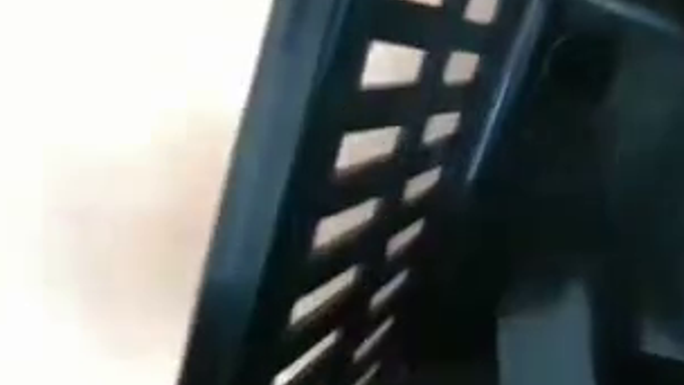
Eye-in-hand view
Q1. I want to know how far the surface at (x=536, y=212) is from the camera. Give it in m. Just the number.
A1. 0.132

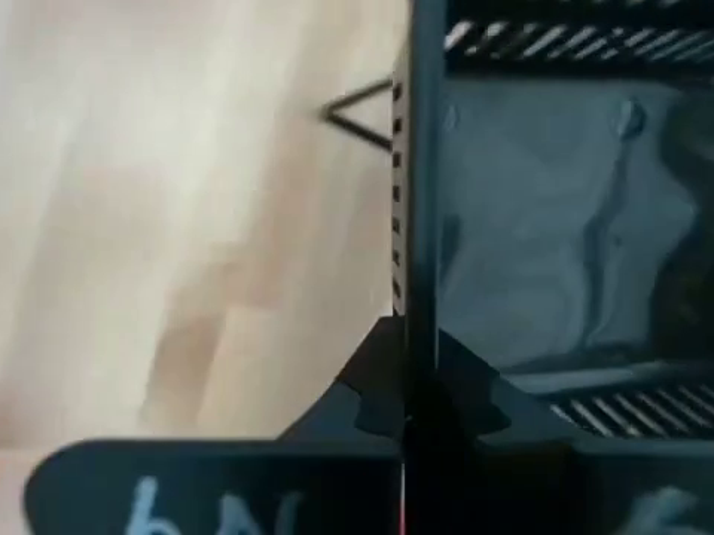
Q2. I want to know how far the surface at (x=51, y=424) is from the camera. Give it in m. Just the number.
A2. 0.328

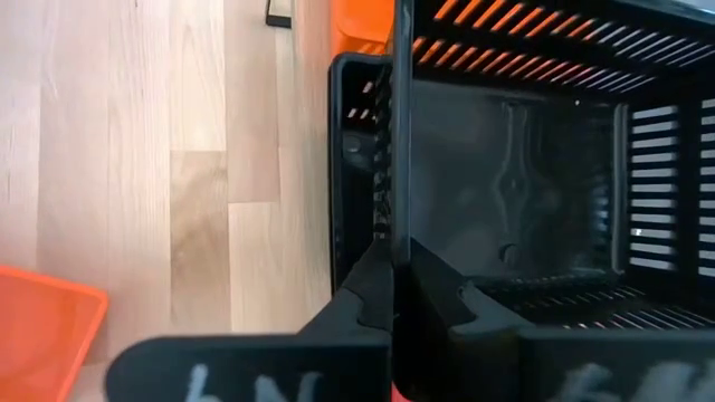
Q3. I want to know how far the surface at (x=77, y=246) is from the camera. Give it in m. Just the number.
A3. 0.289

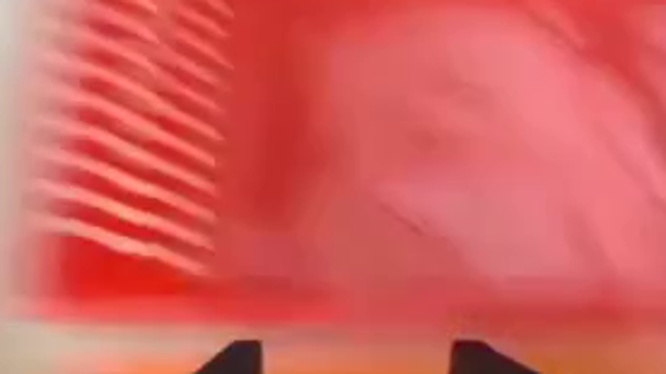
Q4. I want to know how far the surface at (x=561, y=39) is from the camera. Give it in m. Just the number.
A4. 0.197

